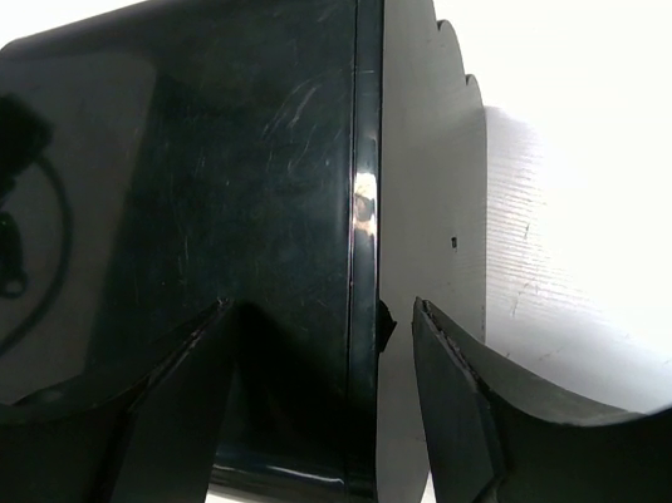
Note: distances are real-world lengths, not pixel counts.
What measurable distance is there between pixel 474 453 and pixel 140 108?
0.155 m

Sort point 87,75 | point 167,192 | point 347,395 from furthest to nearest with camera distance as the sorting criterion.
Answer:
point 87,75, point 167,192, point 347,395

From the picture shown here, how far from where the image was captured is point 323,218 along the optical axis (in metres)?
0.138

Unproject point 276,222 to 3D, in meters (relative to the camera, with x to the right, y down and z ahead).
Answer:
(-0.017, -0.008, 0.145)

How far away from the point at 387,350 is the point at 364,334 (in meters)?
0.010

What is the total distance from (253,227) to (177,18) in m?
0.083

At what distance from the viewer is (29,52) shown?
210 mm

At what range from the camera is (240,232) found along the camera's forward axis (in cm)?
15.1

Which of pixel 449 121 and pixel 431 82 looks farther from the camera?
pixel 449 121

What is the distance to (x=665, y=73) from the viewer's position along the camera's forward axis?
0.265 metres

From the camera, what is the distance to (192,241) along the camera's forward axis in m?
0.159

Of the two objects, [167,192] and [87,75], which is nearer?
[167,192]

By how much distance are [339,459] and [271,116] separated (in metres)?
0.101

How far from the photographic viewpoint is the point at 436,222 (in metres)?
0.186

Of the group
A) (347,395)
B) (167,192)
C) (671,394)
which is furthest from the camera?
(671,394)

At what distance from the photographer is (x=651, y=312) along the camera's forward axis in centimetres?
25.9

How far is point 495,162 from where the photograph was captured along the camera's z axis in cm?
30.1

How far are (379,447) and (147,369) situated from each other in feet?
0.229

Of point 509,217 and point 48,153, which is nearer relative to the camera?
point 48,153

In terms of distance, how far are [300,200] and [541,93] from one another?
8.53 inches

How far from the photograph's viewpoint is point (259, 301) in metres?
0.146

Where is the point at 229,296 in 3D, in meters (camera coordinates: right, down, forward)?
(-0.033, 0.014, 0.151)

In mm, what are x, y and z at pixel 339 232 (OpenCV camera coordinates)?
(1, -5, 136)
